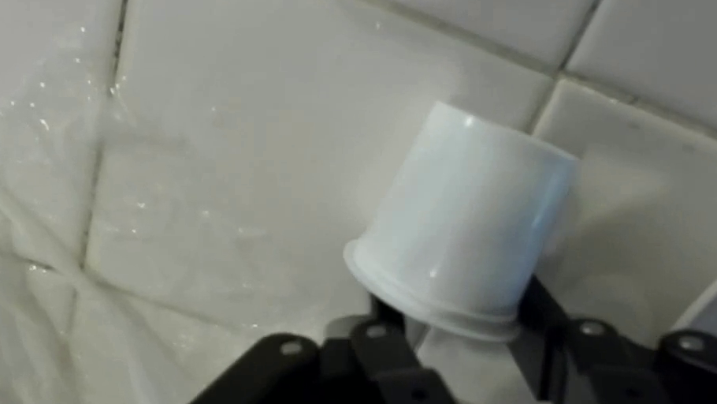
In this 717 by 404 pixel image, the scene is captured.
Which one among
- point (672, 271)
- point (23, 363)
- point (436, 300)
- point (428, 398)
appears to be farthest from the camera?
point (23, 363)

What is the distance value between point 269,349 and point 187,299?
7.9 cm

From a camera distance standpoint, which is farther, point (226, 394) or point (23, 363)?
point (23, 363)

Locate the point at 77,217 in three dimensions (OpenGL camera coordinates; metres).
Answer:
(-0.086, -0.005, -0.175)

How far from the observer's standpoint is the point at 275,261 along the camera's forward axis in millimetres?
178

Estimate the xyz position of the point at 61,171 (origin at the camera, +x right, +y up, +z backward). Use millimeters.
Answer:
(-87, 9, -169)

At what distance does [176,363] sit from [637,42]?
6.66 inches

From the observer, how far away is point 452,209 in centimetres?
14.4

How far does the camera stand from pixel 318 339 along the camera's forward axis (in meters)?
0.188

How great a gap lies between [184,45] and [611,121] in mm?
113

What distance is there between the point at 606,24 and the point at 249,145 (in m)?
0.097

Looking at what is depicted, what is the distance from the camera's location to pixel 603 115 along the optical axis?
0.154 m

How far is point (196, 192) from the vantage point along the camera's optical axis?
16.9 cm

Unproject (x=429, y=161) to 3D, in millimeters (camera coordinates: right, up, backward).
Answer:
(18, 10, -152)

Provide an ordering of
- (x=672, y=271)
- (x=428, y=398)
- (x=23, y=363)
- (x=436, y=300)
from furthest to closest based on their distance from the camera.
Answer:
1. (x=23, y=363)
2. (x=672, y=271)
3. (x=436, y=300)
4. (x=428, y=398)

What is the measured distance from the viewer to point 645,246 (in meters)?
0.168

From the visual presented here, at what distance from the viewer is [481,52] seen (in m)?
0.149

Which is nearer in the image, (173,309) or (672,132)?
(672,132)

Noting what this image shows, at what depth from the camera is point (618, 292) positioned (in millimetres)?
175

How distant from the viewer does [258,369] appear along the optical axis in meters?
0.110

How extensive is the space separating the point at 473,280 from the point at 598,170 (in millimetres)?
49
